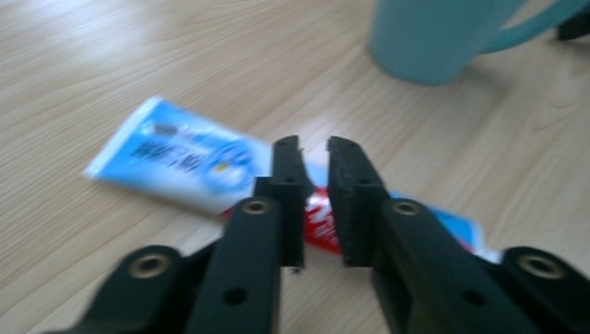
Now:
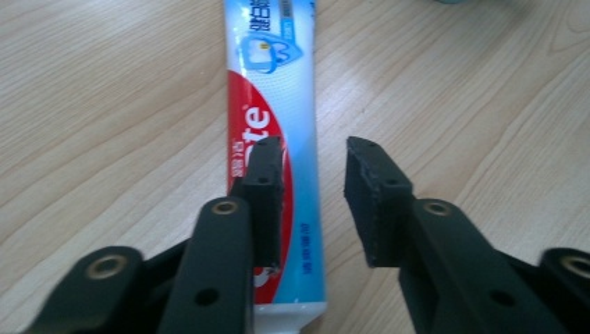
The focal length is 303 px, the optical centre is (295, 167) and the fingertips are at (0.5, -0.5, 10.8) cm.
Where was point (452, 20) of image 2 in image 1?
[436, 102]
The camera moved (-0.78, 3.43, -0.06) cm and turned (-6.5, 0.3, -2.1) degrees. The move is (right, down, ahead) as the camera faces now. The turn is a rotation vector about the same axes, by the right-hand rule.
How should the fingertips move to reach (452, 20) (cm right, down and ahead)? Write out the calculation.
Match in image 1: (436, 102)
Lens distortion: small
Without the rotation = (436, 102) rotated by (6.5, -0.3, 2.1) degrees = (441, 71)
Disparity in y = 71 − 20 = 51 px
Pixels from centre = 71 − 167 = -96 px
Depth = (focal length × move down − pixels from centre × move ahead) / disparity = (303 × 3.43 − (-96) × (-0.06)) / 51 = (1039.29 − 5.76) / 51 = 1033.53 / 51 = 20.3 cm
Right of the camera ≈ 10.7 cm
Down from the camera ≈ -9.9 cm
Offset = (right, down, depth) − fingertips = (10.7, -9.9, 20.3) − (0.5, -0.5, 10.8) = (10.2, -9.4, 9.5) cm
Between the fingers? no
